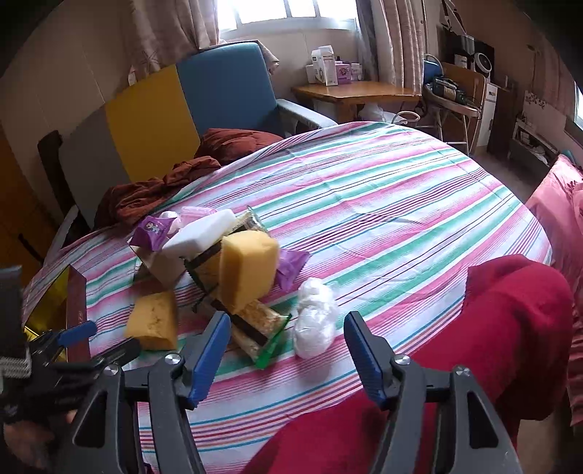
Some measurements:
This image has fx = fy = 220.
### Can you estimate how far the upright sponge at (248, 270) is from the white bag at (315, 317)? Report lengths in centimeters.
7.4cm

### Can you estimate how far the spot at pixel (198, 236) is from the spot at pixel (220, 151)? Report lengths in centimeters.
49.4cm

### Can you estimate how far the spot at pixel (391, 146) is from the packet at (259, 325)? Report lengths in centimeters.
48.0cm

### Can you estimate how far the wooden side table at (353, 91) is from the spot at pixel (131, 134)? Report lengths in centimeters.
101.3cm

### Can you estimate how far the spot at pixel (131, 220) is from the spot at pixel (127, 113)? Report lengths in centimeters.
72.3cm

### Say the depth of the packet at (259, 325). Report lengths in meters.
0.211m

